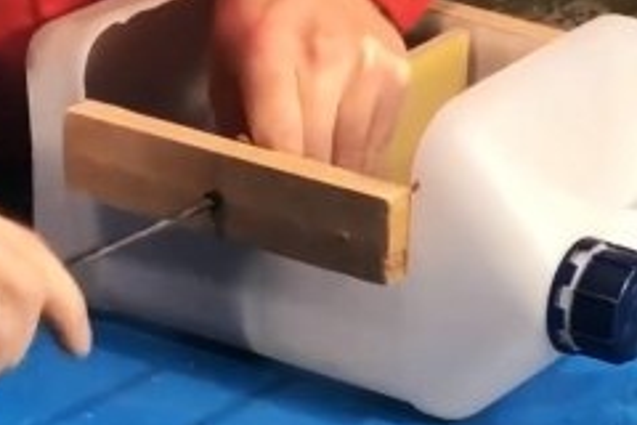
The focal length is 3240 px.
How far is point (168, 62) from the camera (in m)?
1.262
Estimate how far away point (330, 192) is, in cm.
111.2
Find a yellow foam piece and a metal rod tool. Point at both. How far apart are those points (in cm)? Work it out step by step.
Yellow foam piece: pixel (425, 96), depth ~ 122.9 cm
Metal rod tool: pixel (147, 232), depth ~ 117.7 cm
Difference in the image plane ~ 11.4 cm
Depth difference = 122.9 - 117.7 = 5.2 cm
Total distance = sqrt(difference in the image plane**2 + depth difference**2) = sqrt(11.4**2 + 5.2**2) = 12.5 cm
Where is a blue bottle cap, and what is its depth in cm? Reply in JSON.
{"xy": [606, 301], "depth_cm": 111.5}
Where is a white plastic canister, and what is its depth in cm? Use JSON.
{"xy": [487, 208], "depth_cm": 112.3}
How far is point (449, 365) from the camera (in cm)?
115.0
